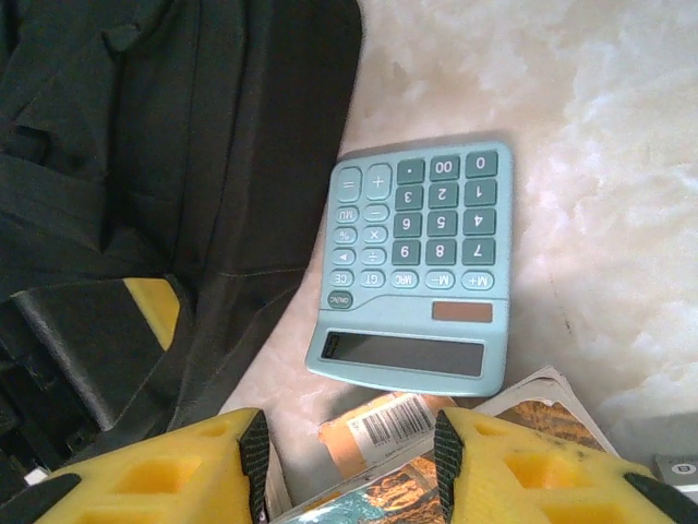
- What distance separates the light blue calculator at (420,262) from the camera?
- 25.5cm.
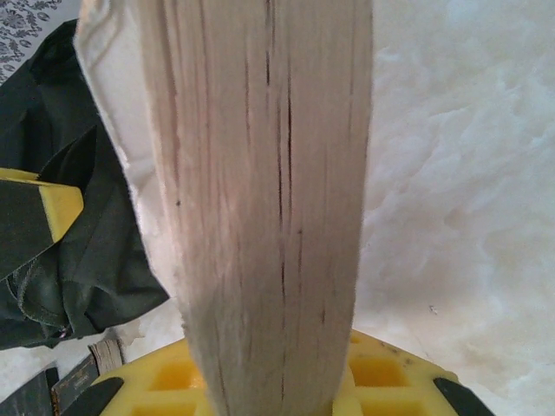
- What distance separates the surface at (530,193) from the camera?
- 18.9cm.
